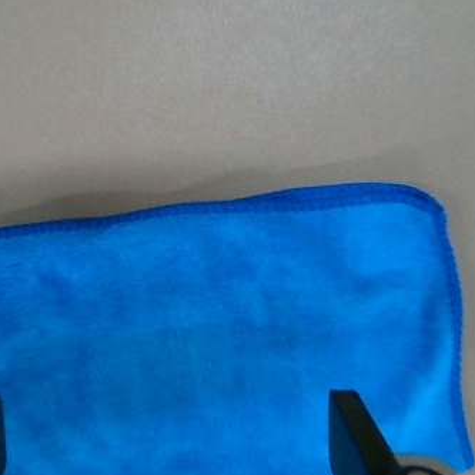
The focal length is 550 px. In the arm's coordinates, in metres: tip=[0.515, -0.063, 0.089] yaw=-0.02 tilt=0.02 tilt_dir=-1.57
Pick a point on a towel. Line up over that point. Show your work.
Towel: at (163, 348)
Spot straight below the gripper: (176, 312)
Gap right in the picture ≈ -0.007 m
Gap up in the picture ≈ -0.016 m
Picture right, in the arm's axes = (cos(yaw), sin(yaw)) = (cos(-0.02), sin(-0.02)) = (1.000, -0.020)
Picture up, in the arm's axes = (-sin(yaw), cos(yaw)) = (0.020, 1.000)
Move = gap right × picture right + gap up × picture up = -0.007 × (1.000, -0.020) + (-0.016) × (0.020, 1.000) = (-0.007, -0.016) m
Goal = tip + move = (0.515, -0.063) + (-0.007, -0.016) = (0.508, -0.079) m
Distance to move = √((-0.007)² + (-0.016)²) = 0.017 m
Lined up before the move (within 0.02 m)? 0.017 < 0.02, so yes
